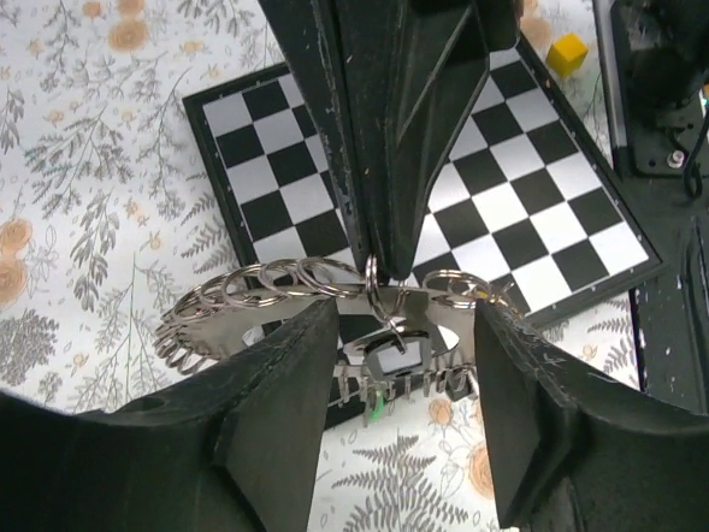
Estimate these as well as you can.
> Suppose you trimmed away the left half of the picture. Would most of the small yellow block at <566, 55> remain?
yes
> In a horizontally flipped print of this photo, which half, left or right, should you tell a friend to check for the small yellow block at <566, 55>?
left
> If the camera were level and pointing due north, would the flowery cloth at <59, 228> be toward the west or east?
west
